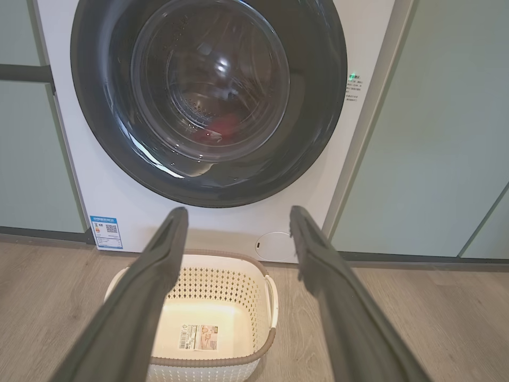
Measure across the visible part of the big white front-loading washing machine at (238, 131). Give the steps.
Real span ≈ 60.3 cm
Opposite edges: (64, 131), (353, 131)
Apparent span = 353 - 64 = 289 px
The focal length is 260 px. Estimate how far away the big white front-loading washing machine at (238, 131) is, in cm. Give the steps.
Depth = focal length · real span / apparent span = 260 · 60.3 / 289 = 54.2 cm
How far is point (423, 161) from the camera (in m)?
0.591
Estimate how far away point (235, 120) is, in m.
0.538
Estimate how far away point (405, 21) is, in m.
0.443
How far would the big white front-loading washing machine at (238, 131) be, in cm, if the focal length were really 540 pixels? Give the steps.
Depth = focal length · real span / apparent span = 540 · 60.3 / 289 = 112.7 cm
